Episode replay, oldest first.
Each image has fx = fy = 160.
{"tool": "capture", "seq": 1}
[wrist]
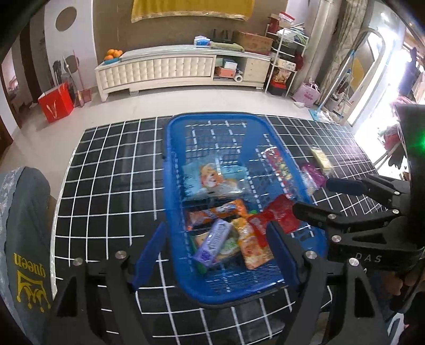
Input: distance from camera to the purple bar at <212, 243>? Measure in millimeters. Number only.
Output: 235
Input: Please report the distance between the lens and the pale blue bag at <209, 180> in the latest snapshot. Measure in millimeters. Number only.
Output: 253
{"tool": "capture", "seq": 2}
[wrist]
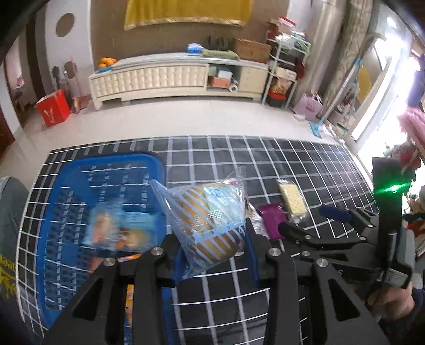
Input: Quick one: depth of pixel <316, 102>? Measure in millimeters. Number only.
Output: 1341
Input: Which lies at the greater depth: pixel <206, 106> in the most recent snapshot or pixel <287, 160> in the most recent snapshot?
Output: pixel <206, 106> in the most recent snapshot
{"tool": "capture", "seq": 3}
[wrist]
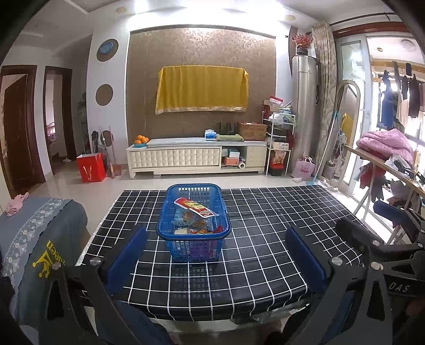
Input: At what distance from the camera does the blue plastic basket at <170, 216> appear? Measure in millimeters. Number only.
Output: 489
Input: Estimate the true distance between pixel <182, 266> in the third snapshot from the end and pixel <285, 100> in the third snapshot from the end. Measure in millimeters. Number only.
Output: 1945
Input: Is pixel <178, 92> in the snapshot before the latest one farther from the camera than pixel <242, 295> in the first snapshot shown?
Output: Yes
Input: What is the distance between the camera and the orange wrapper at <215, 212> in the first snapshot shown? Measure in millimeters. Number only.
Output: 272
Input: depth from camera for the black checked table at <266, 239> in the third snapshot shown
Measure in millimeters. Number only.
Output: 505
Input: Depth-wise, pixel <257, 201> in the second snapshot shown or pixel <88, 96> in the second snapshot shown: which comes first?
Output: pixel <257, 201> in the second snapshot shown
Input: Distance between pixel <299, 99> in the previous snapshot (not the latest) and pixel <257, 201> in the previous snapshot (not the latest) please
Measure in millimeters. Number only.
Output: 1677
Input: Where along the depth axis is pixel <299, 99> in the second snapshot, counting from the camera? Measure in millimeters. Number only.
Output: 1464
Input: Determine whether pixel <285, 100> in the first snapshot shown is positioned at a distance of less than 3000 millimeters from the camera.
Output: Yes
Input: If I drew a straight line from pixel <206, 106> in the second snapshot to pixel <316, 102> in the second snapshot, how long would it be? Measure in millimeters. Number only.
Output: 1147
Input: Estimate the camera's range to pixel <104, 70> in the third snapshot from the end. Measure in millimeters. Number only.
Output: 970
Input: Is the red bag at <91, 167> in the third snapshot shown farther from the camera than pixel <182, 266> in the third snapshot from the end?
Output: Yes
